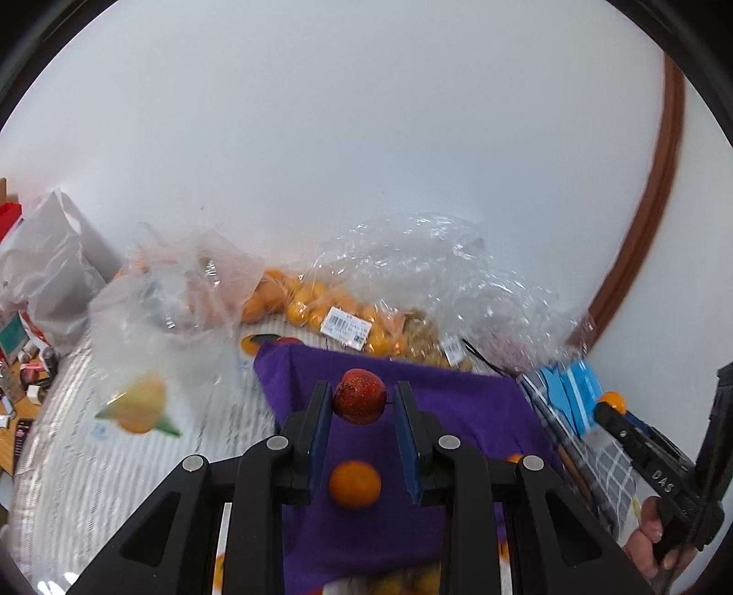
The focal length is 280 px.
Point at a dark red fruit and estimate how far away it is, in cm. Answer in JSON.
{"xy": [360, 396], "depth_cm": 10.8}
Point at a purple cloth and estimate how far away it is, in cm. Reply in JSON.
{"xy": [458, 403], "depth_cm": 33.4}
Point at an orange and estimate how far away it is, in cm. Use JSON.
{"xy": [354, 484], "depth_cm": 18.5}
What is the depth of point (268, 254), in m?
0.385
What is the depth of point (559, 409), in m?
0.333
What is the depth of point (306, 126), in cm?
29.7
